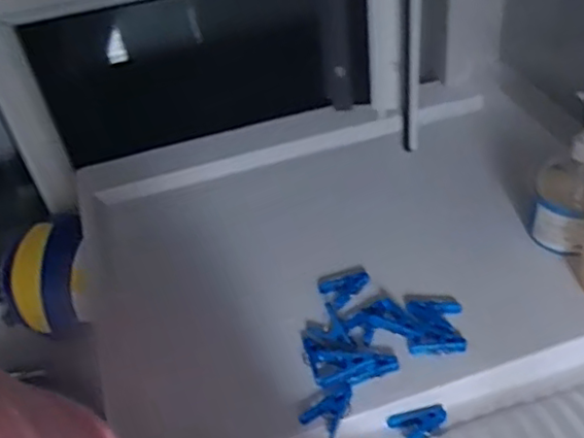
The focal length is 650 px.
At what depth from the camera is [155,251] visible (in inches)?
38.95

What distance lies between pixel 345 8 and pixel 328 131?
254 mm

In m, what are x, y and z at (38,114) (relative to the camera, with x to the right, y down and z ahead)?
(-0.380, -0.153, 1.043)

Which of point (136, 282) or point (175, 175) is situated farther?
point (136, 282)

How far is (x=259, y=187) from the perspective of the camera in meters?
0.937

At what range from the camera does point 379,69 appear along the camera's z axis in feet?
1.749

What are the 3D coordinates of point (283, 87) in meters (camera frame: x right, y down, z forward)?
(-0.011, -0.239, 1.240)

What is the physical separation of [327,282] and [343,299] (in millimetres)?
27

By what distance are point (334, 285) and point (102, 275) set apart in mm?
458

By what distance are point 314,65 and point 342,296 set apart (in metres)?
0.613

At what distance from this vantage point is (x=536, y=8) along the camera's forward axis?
89.1 centimetres

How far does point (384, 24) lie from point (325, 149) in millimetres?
418

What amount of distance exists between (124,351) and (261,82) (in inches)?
21.19

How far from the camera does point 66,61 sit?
1090 millimetres

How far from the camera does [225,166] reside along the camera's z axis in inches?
36.05

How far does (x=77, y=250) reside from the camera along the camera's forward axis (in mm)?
1005

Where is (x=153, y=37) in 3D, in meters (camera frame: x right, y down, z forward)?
(-0.216, -0.284, 1.095)

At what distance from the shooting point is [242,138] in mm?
944

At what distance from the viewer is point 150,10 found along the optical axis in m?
1.011
